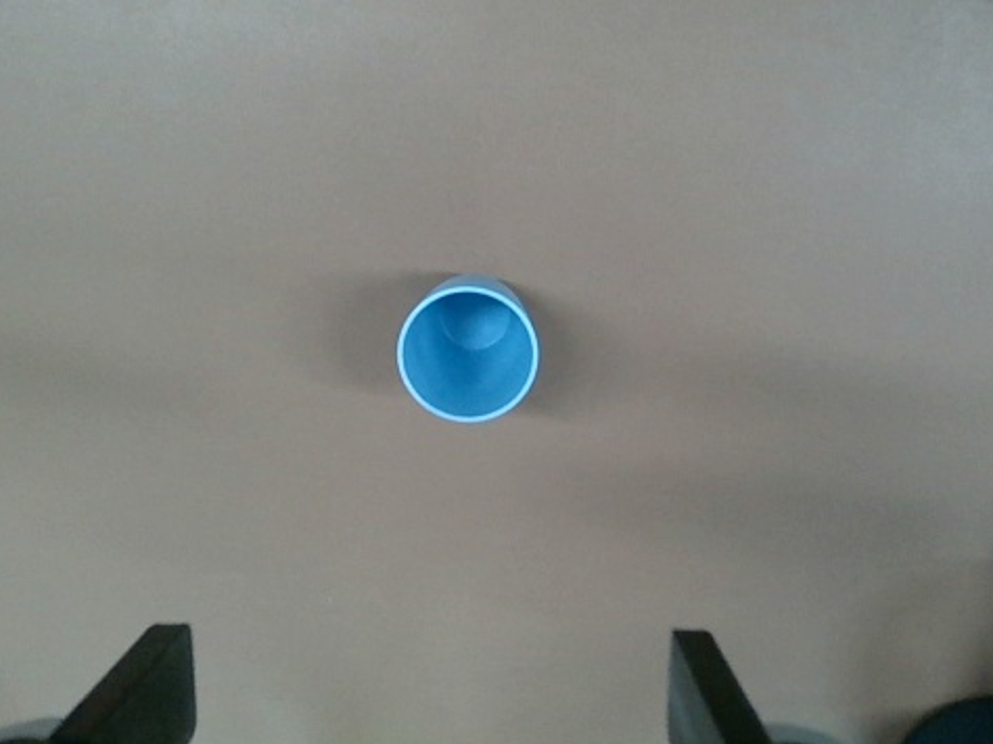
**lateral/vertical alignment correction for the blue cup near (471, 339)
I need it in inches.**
0.0 inches right, 1.0 inches up.

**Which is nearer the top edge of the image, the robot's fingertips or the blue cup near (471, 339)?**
The blue cup near (471, 339).

